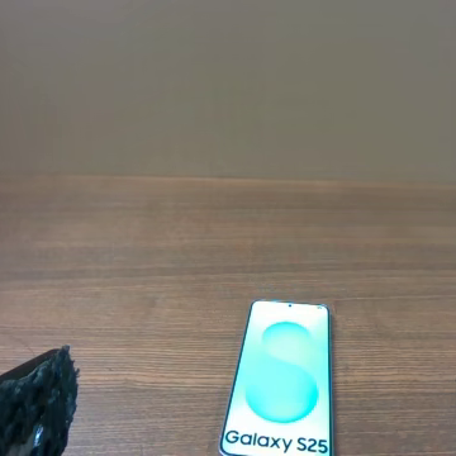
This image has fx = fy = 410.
Question: Alignment to the phone located at column 279, row 378, two components please: lateral and vertical.
Answer: Right: 0.2 centimetres; down: 14.7 centimetres.

Question: distance camera the phone located at column 279, row 378
Answer: 28.7 centimetres.

